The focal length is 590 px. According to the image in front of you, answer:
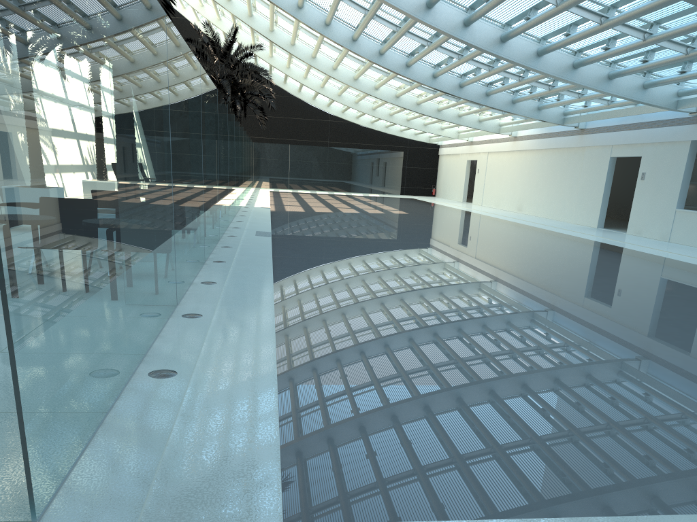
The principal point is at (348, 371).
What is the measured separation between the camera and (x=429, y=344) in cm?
539

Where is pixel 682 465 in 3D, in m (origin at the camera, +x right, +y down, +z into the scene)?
(1.87, 0.53, 3.33)

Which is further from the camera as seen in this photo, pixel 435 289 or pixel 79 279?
pixel 435 289

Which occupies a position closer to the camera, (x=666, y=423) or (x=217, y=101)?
(x=666, y=423)

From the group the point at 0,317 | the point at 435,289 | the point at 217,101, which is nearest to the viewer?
the point at 0,317

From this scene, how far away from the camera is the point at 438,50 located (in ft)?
54.6

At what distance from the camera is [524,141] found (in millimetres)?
25572

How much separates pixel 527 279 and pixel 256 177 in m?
30.2

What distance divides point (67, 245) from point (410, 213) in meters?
20.8

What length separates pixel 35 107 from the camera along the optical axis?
7.67 feet

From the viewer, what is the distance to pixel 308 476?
9.76ft

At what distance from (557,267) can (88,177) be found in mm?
9228

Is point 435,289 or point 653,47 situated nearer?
point 435,289

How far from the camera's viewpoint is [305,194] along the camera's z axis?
108ft

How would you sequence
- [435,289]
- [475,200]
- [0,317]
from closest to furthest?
[0,317] < [435,289] < [475,200]

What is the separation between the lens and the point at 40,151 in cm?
240

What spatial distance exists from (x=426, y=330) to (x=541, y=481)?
2984mm

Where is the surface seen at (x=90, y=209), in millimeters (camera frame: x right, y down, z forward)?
(-1338, -842, 3074)

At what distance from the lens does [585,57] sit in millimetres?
13753

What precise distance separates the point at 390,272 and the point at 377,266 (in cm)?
57

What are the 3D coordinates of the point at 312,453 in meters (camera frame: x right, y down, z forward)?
(-0.20, 0.45, 3.23)

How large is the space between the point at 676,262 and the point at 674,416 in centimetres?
984

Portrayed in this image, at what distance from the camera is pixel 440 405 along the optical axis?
3993 mm
